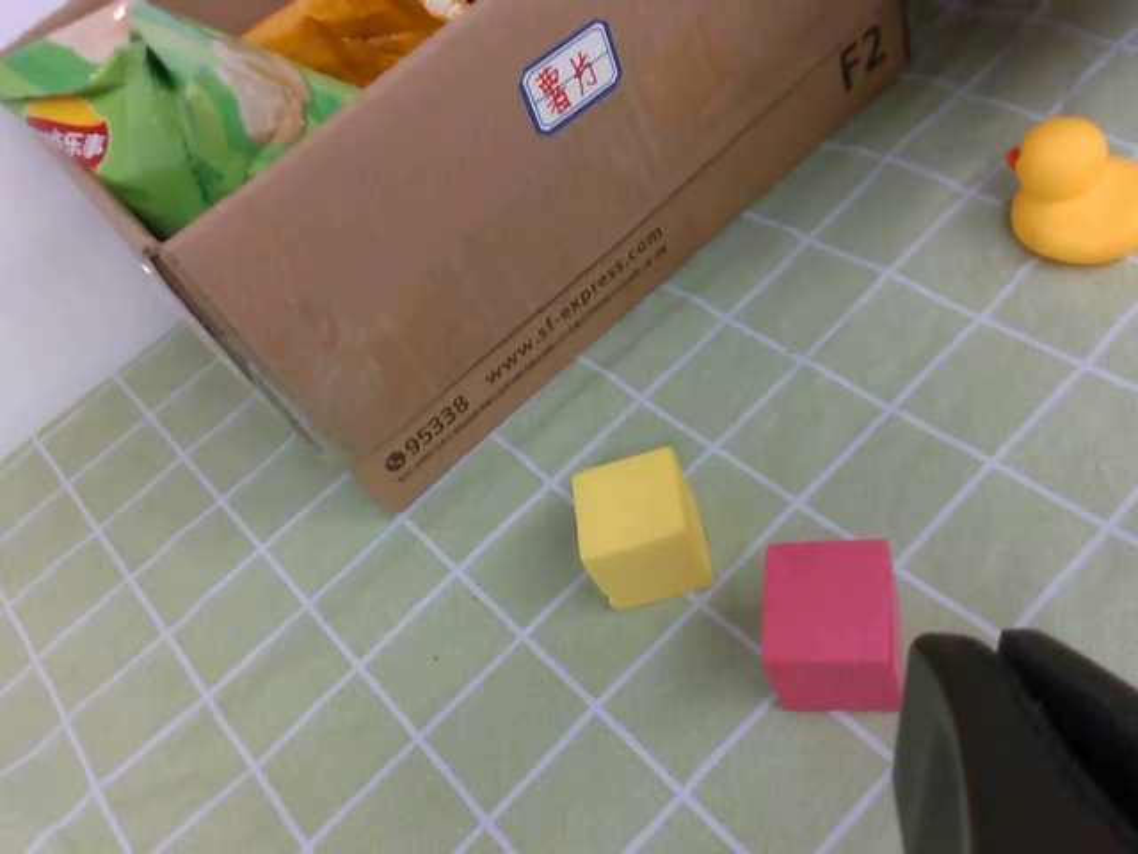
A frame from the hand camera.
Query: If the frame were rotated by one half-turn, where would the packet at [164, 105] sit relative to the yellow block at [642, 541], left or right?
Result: Right
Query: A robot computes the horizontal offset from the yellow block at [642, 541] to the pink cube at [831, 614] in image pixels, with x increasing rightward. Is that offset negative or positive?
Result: Positive
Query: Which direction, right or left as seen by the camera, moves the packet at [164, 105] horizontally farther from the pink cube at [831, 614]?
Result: Left
